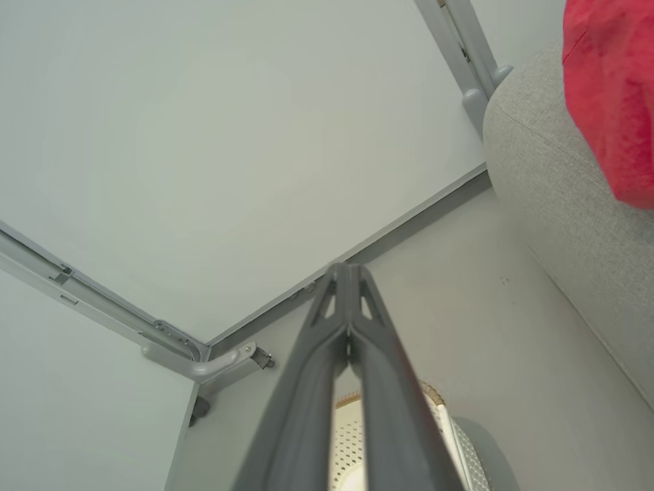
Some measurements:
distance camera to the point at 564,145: 28.4 centimeters.
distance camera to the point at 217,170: 73.6 centimeters.
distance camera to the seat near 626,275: 22.6 centimeters.
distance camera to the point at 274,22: 58.8 centimeters.
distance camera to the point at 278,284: 92.3 centimeters.
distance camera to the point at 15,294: 69.7 centimeters.
